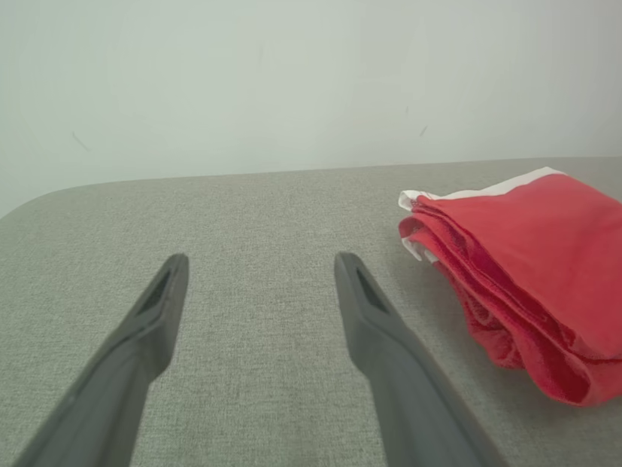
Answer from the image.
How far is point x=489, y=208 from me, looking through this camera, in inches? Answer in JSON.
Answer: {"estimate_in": 10.5}
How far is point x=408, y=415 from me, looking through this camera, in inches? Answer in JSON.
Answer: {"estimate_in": 2.6}
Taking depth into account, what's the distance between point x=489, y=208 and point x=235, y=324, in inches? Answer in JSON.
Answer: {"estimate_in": 7.5}
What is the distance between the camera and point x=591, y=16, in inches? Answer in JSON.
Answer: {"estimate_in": 24.1}
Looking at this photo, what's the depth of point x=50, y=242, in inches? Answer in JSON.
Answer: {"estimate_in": 12.9}
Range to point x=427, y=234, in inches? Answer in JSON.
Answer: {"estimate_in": 9.4}
